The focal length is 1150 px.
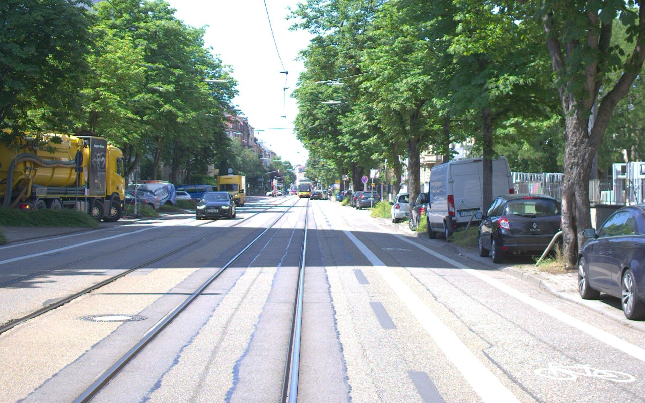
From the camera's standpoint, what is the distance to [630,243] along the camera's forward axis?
1485 cm

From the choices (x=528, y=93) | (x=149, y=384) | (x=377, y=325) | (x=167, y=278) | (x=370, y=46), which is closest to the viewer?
(x=149, y=384)

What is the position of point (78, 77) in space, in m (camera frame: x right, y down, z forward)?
(-9.33, -4.59, 44.41)

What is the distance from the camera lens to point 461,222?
33.8m

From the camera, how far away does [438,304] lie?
15431 mm

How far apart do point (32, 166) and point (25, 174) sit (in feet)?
1.39

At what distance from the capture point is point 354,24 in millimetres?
49319

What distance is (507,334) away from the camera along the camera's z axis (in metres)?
12.3

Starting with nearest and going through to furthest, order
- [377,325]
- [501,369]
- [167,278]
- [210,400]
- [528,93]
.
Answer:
[210,400]
[501,369]
[377,325]
[167,278]
[528,93]

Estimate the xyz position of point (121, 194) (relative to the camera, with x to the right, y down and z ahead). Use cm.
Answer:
(-925, -13, 5354)

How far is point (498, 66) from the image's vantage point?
1169 inches

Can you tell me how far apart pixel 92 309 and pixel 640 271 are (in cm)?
674

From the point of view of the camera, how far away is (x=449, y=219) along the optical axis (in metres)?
36.1

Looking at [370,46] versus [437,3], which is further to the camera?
[370,46]

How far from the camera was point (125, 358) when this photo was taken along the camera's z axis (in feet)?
33.4

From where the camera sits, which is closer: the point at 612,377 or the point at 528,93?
the point at 612,377

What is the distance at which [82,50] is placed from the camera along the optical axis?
138ft

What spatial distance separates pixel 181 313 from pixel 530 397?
20.1 feet

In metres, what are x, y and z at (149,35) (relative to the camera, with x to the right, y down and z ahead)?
(-11.02, -10.39, 74.14)

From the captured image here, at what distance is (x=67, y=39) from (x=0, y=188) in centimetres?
634

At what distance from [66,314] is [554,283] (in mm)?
8658

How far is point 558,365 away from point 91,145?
42.3m

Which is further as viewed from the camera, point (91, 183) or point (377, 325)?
point (91, 183)
